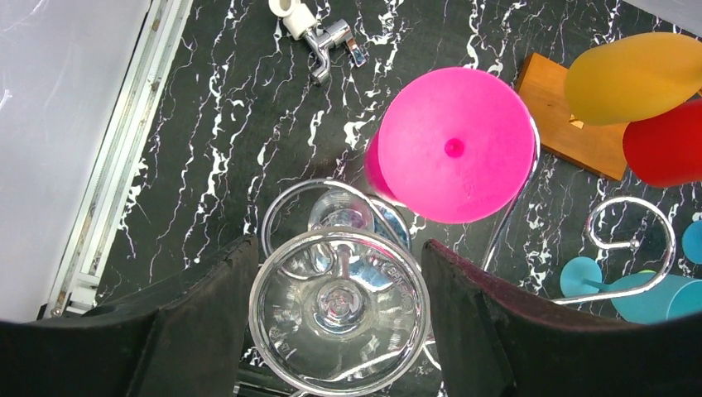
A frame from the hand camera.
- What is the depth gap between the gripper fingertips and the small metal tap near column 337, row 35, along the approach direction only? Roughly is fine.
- The small metal tap near column 337, row 35: 39 cm.
